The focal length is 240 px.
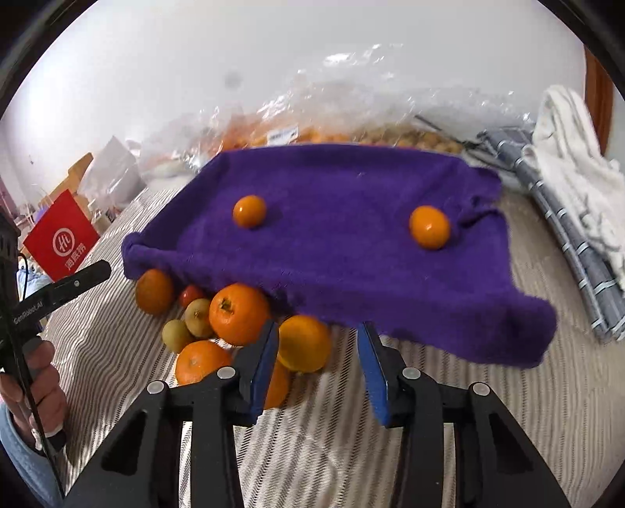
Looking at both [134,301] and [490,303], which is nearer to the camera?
[490,303]

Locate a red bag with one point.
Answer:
(63, 238)

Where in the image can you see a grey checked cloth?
(578, 242)

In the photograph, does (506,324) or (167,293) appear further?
(167,293)

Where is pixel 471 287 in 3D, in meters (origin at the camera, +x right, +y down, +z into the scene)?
(0.109, 0.016, 0.145)

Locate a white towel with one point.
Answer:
[574, 156]

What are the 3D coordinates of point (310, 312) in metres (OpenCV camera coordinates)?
(-0.004, 0.031, 0.158)

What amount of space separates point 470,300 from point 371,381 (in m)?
0.075

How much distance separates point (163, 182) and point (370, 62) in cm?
43.2

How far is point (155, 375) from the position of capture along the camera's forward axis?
0.143 metres

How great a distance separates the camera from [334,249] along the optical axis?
7.78 inches

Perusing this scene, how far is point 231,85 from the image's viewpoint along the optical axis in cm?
36.1

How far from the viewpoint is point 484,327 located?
11.2cm

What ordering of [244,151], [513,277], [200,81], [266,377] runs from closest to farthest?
1. [266,377]
2. [513,277]
3. [244,151]
4. [200,81]

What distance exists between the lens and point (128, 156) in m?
0.413

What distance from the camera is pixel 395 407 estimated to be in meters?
0.065

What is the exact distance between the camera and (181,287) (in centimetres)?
18.9

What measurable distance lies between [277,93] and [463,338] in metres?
0.454

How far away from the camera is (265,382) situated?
79mm

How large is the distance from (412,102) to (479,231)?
0.213 meters
